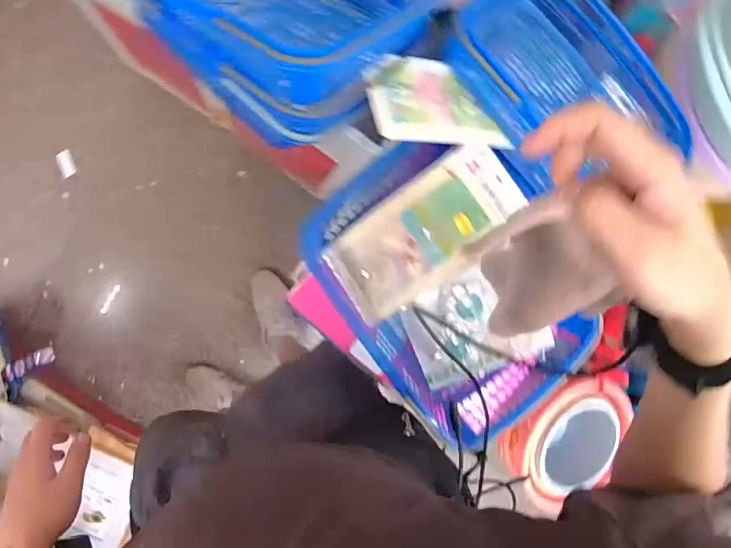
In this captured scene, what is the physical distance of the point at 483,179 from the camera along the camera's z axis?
0.61 metres

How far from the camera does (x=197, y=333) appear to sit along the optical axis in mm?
1448

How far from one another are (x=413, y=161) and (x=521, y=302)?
348 millimetres

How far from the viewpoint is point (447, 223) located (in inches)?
23.86

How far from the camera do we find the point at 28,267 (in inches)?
53.62

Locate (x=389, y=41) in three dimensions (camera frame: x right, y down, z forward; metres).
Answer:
(0.037, -0.271, 0.575)

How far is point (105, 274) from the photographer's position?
1406mm

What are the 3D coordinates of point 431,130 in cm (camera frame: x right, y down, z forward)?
(7.7, -15.7, 56.2)

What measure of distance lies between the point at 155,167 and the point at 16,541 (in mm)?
1266

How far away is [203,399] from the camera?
4.690 feet

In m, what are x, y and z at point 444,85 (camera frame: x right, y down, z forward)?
(0.100, -0.218, 0.587)

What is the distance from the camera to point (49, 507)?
1.168ft

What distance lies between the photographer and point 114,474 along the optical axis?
1137 mm

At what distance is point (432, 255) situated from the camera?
609 millimetres
